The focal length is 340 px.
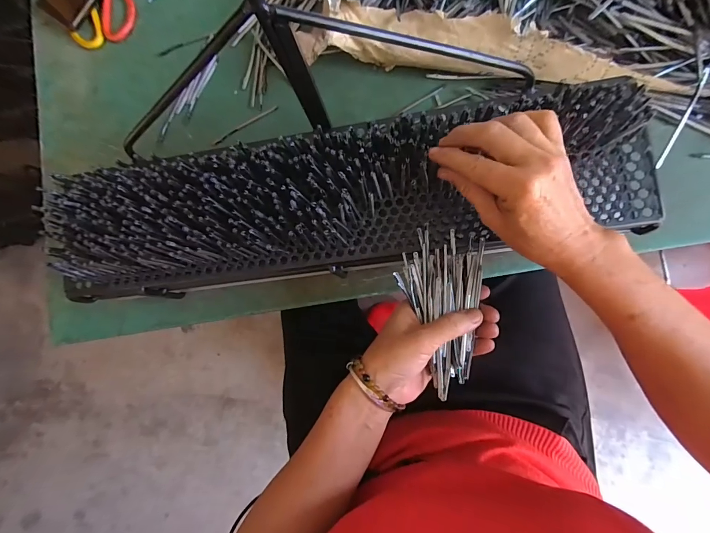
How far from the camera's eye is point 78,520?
3.717ft

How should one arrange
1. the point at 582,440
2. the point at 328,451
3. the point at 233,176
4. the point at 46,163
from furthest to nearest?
the point at 46,163, the point at 582,440, the point at 233,176, the point at 328,451

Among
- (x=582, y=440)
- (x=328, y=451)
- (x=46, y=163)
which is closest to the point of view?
(x=328, y=451)

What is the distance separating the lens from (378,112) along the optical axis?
458mm

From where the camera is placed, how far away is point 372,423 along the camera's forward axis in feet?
0.990

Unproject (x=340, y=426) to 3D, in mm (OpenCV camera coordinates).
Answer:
(-12, 138, 296)

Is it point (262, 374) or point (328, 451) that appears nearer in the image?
point (328, 451)

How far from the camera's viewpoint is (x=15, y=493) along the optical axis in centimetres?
117.1

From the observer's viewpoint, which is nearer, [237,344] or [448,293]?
[448,293]

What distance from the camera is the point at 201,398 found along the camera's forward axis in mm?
1124

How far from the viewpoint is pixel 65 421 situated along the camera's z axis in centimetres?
116.8

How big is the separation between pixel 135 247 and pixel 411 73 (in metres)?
0.382

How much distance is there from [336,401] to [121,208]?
279mm

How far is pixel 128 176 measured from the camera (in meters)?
0.348

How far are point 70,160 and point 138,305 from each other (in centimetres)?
23.3

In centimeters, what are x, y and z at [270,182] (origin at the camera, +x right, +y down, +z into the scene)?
(-7.8, -7.7, 31.8)

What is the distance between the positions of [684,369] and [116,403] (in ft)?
4.730

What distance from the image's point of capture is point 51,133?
1.662 ft

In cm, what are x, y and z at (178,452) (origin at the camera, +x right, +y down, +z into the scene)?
(-56.9, 59.8, 111.0)

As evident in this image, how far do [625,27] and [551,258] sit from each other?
32.8 centimetres

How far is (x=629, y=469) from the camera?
0.923m

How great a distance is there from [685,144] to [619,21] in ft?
0.511

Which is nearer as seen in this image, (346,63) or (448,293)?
(448,293)
